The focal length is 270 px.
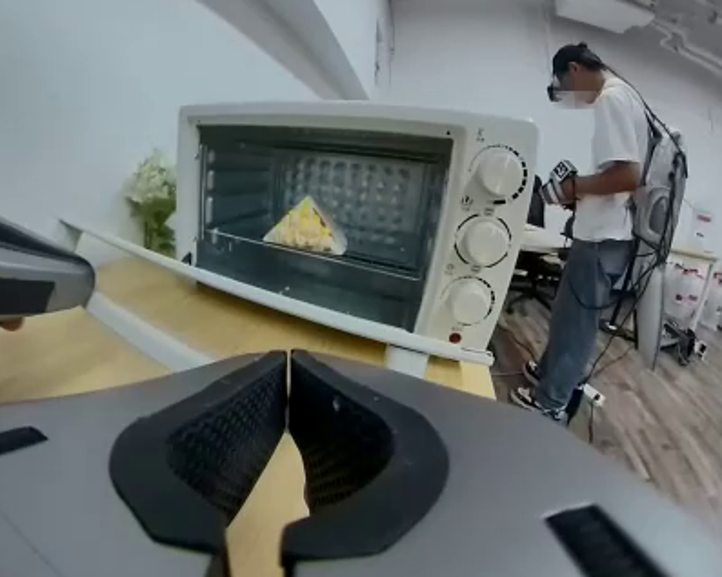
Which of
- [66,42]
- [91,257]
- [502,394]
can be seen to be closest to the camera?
[66,42]

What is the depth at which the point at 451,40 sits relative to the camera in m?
2.193

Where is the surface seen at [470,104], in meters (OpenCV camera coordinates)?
(1.207, -1.751, 2.407)

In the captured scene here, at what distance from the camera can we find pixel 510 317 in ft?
7.463

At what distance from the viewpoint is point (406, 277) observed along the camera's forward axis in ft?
1.068

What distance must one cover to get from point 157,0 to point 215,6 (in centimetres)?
19.5

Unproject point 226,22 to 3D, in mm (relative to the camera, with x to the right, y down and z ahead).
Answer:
(-302, -658, 423)

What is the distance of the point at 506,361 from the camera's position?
1715 millimetres

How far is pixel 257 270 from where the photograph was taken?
0.364m

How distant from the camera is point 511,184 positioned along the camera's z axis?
23.1cm

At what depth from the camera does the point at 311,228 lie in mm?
326

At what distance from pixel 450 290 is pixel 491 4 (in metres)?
3.602

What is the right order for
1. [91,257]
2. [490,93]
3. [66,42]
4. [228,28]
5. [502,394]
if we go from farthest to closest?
[490,93] → [502,394] → [228,28] → [91,257] → [66,42]

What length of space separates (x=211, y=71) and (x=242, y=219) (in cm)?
41.5

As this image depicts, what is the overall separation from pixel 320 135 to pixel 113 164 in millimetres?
378

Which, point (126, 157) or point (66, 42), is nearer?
point (66, 42)

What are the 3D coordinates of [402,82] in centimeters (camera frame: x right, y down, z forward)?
(55.9, -209.3, 243.5)

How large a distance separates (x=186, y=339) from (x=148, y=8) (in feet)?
1.932

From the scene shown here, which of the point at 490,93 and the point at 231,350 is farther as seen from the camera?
the point at 490,93

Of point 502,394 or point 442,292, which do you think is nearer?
point 442,292

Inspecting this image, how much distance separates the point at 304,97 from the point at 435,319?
44.69 inches

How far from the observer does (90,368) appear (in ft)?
0.629

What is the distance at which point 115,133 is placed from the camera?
291mm
